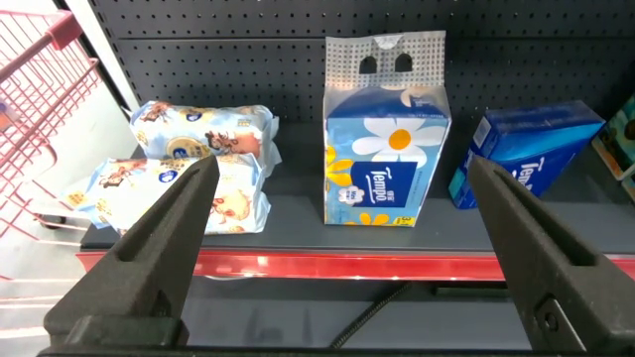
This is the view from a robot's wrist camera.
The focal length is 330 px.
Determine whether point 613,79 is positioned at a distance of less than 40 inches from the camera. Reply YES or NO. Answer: YES
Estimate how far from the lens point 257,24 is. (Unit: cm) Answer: The depth is 51.6 centimetres.
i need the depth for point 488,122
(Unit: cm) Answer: Roughly 41.9 centimetres.
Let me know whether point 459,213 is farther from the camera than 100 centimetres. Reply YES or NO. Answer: NO
